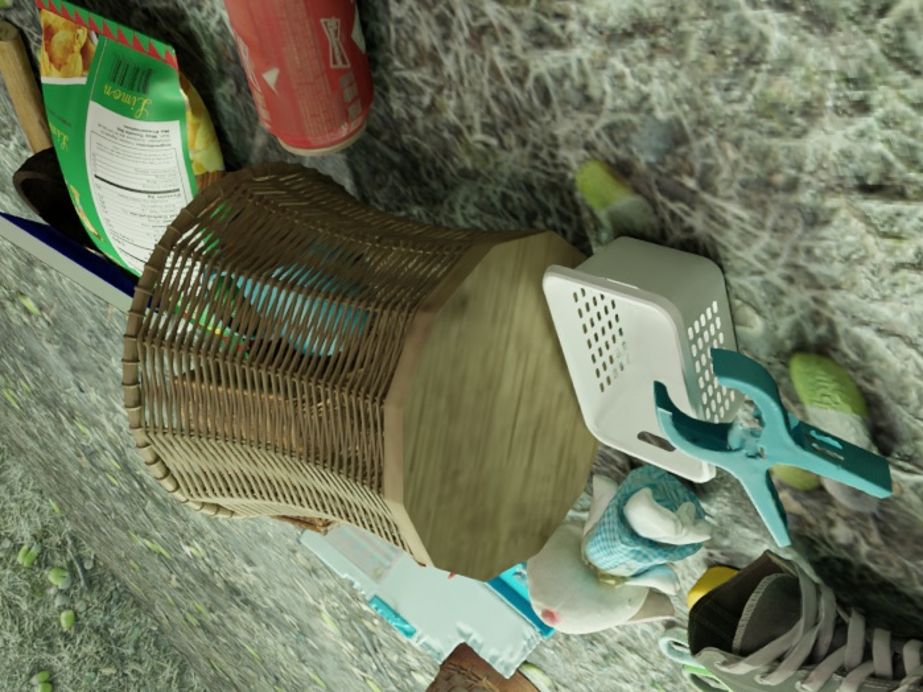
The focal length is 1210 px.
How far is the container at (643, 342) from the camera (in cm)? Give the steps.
Edges: (645, 240), (645, 463)
True size ≈ 11.5 cm
Apparent size = 463 - 240 = 223 px
Distance = focal length * true size / apparent size = 1210 * 11.5 / 223 = 62.4 cm
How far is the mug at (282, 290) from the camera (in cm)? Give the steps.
Edges: (199, 233), (366, 289)
True size ≈ 12.3 cm
Apparent size = sqrt((366 - 199)^2 + (289 - 233)^2) = 176 px
Distance = focal length * true size / apparent size = 1210 * 12.3 / 176 = 84.6 cm
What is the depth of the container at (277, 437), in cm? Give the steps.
Edges: (147, 440), (401, 440)
True size ≈ 20.2 cm
Apparent size = 401 - 147 = 254 px
Distance = focal length * true size / apparent size = 1210 * 20.2 / 254 = 96.2 cm
